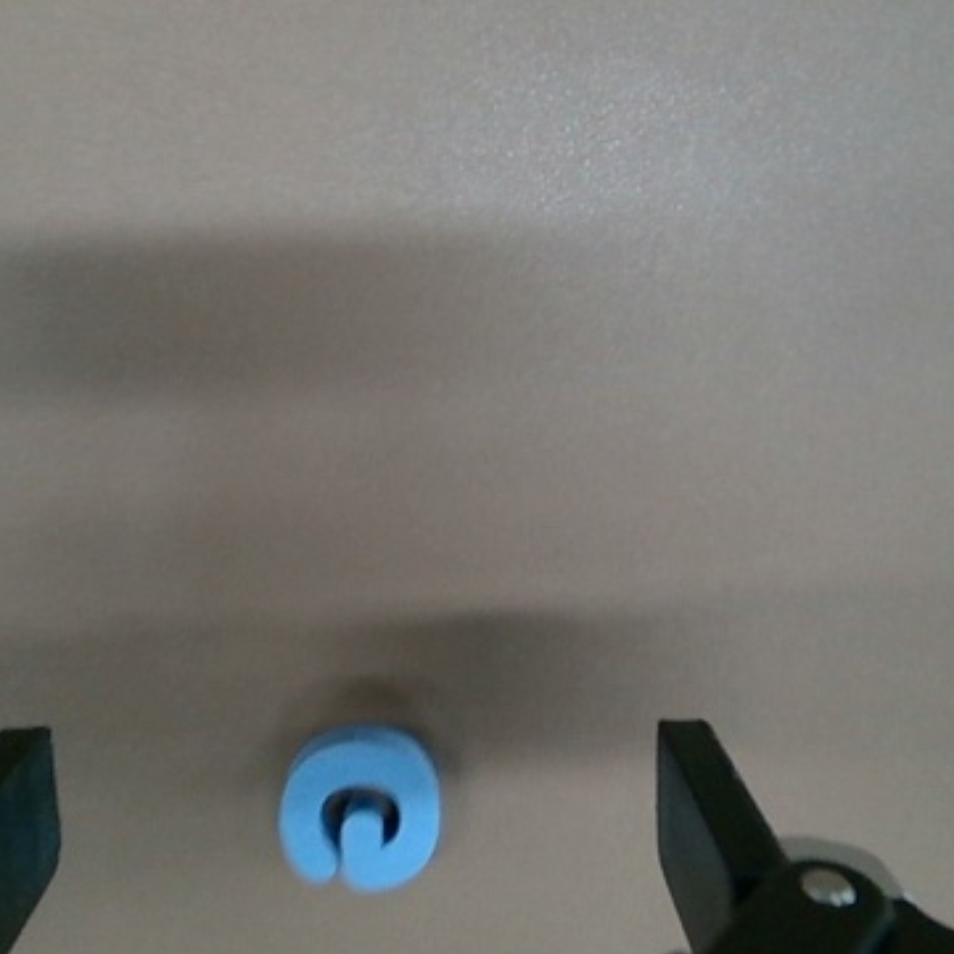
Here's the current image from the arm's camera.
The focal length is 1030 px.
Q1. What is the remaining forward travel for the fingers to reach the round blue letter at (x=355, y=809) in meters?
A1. 0.034 metres

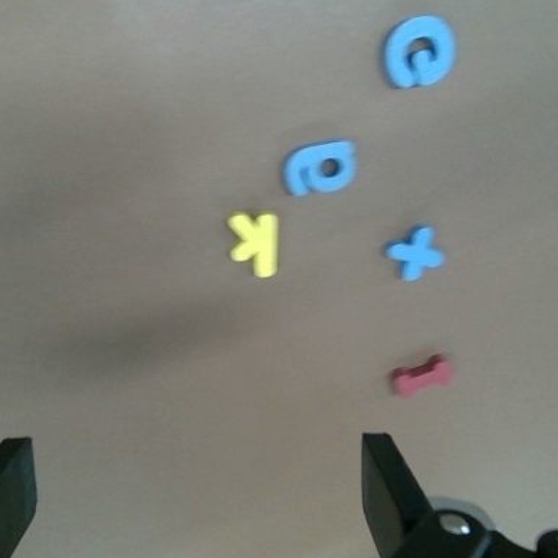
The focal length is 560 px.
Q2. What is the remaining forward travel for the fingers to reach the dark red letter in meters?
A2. 0.152 metres

